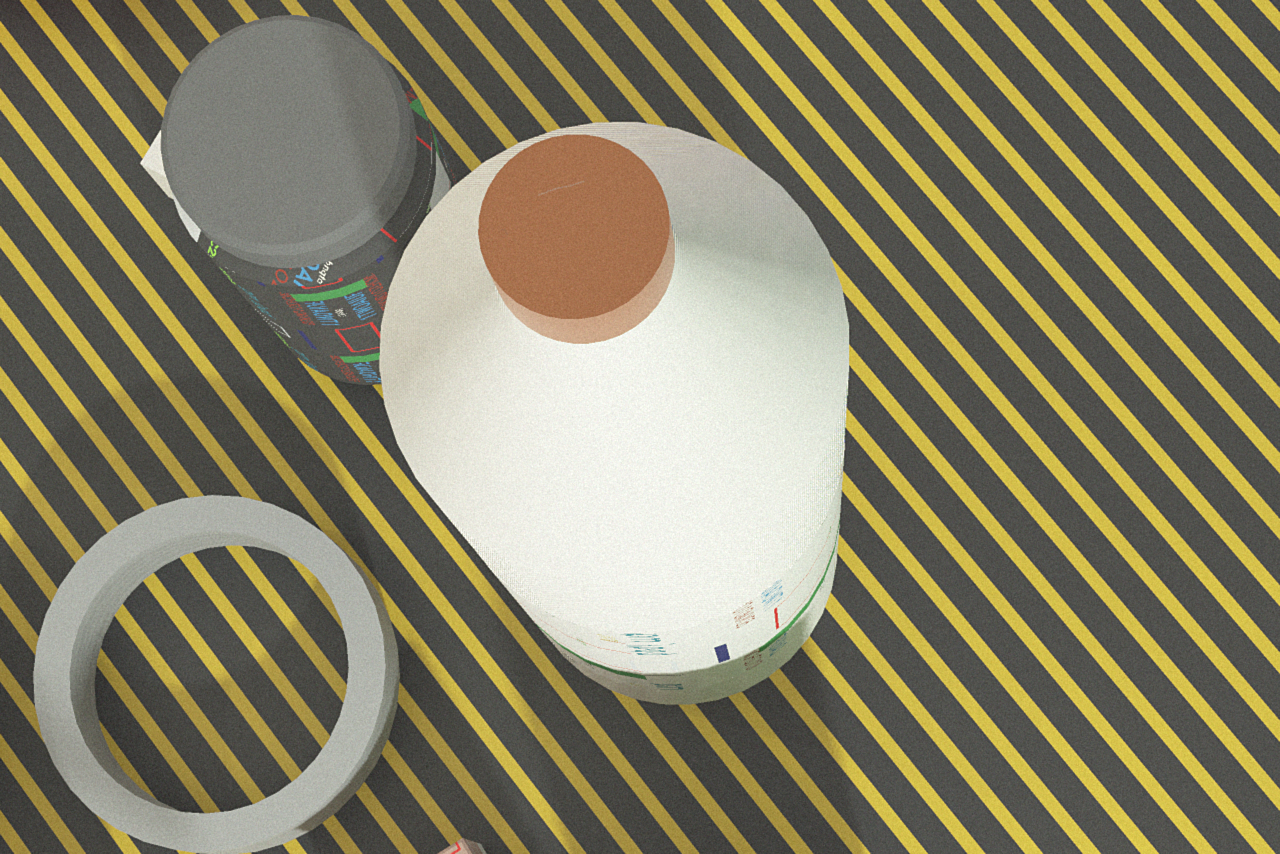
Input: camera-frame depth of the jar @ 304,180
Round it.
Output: 58 cm
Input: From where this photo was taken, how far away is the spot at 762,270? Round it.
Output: 44 cm
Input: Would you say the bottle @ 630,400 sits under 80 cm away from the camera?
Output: yes
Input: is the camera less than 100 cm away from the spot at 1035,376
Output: yes
